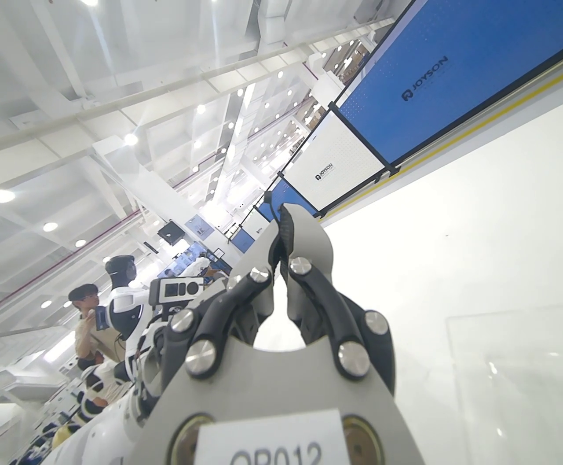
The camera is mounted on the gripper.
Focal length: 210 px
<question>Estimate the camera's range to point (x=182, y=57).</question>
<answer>Point (x=182, y=57) sits about 5.85 m away.</answer>
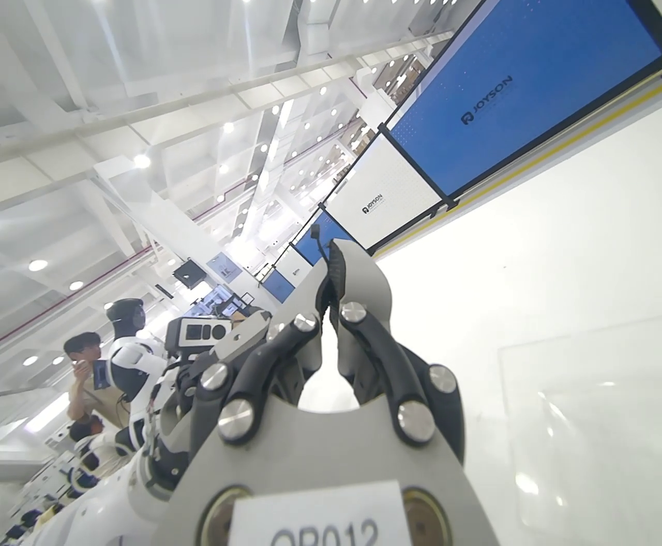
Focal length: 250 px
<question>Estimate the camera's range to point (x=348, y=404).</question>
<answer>Point (x=348, y=404) sits about 0.32 m away.</answer>
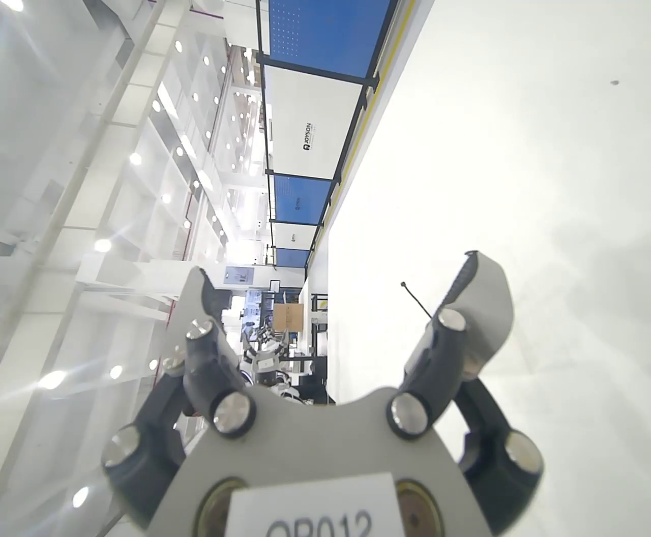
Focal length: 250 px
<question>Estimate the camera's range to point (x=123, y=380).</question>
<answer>Point (x=123, y=380) sits about 4.68 m away.</answer>
